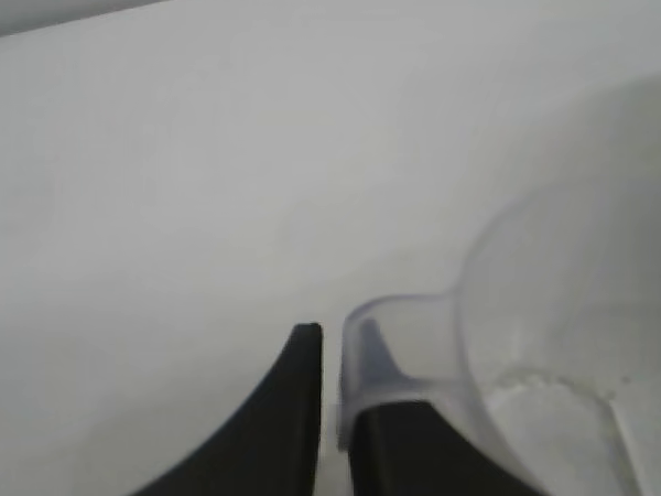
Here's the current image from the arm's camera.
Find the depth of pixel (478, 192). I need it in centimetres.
The z-distance from the camera to pixel (478, 192) is 22.0 centimetres.

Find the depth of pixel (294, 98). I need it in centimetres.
The z-distance from the camera to pixel (294, 98) is 26.4 centimetres.

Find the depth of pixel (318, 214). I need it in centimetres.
The z-distance from the camera to pixel (318, 214) is 21.3 centimetres.

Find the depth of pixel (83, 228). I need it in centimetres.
The z-distance from the camera to pixel (83, 228) is 21.0 centimetres.

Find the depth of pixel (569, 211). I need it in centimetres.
The z-distance from the camera to pixel (569, 211) is 21.2 centimetres.

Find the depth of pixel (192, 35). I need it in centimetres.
The z-distance from the camera to pixel (192, 35) is 30.5 centimetres.

